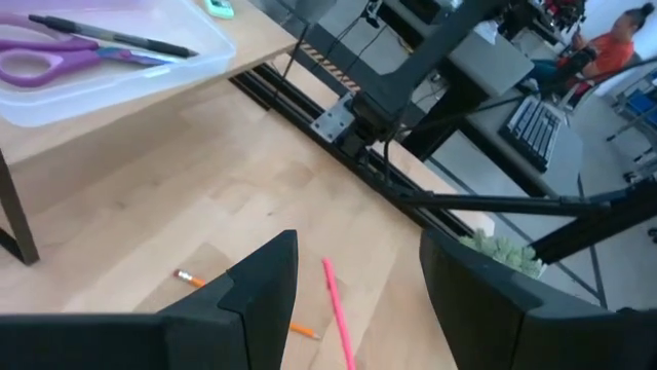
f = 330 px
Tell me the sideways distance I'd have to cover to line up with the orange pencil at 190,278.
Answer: left by 0.169 m
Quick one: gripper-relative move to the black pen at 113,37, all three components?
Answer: left by 0.212 m, up by 0.082 m and forward by 0.236 m
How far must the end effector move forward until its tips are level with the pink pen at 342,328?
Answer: 0.243 m
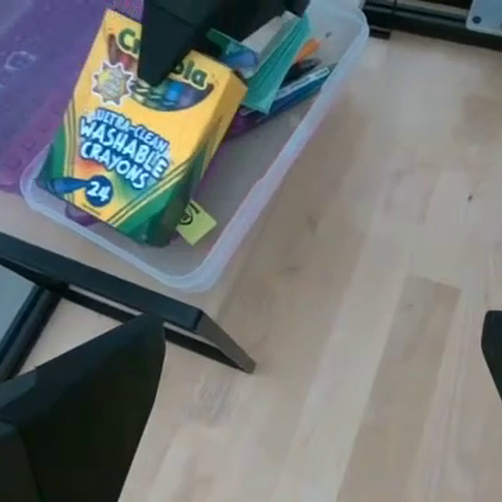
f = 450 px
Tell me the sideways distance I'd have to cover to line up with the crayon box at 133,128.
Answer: left by 0.090 m
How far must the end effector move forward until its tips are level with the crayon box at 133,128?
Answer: 0.146 m
